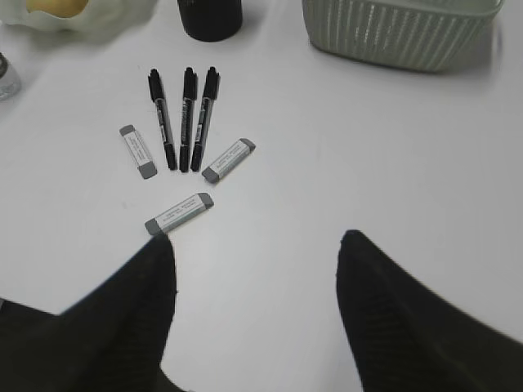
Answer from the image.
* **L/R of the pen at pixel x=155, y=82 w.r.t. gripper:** Left
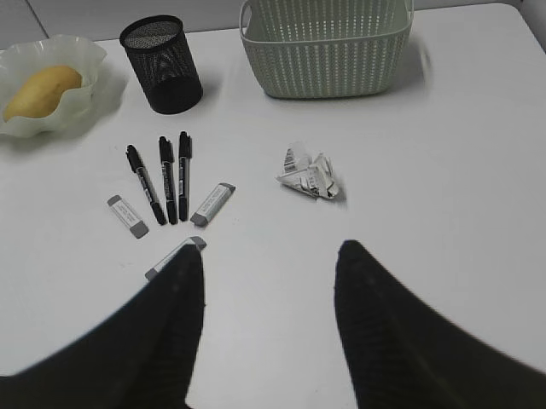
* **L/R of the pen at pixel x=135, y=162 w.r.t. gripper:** Left
